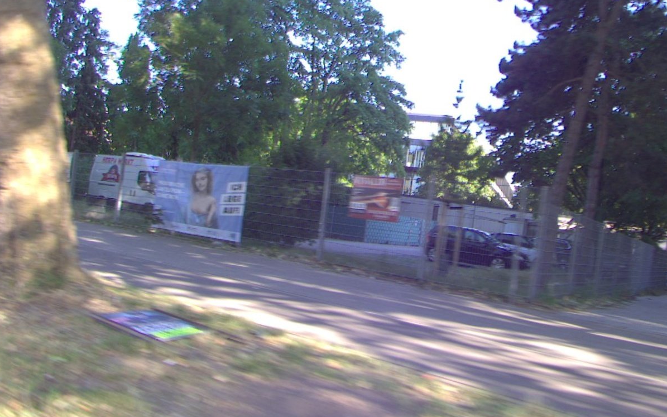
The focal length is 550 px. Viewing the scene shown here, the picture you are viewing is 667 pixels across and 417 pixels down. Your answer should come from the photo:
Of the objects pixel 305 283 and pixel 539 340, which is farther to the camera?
pixel 305 283

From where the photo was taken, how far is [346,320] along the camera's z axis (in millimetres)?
6362

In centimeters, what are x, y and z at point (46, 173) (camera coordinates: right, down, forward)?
(-274, -31, 570)

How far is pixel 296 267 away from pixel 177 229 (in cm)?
479

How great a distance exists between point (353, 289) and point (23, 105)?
16.6 feet

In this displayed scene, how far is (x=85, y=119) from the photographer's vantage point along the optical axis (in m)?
31.6

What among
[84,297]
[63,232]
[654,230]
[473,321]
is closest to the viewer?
[84,297]

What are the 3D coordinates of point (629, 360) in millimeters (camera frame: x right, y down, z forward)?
(3249, 1605, 5662)

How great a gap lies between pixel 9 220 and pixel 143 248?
20.6 feet

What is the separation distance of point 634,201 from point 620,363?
1884 centimetres

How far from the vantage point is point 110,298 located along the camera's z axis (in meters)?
5.62

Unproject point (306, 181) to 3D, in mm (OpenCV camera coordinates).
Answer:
(-647, -668, 14438)

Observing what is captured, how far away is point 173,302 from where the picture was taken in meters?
6.12

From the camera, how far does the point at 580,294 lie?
11692 millimetres

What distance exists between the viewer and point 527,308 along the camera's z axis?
8.86m

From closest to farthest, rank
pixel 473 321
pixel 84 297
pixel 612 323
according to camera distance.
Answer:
pixel 84 297
pixel 473 321
pixel 612 323

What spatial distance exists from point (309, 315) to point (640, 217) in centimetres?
2123

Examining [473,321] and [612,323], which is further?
[612,323]

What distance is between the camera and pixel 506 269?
705 inches

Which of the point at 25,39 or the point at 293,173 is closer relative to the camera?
the point at 25,39

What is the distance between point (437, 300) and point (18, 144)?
5.79 metres

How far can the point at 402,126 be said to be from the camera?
38.3 metres

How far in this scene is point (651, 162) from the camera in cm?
1733
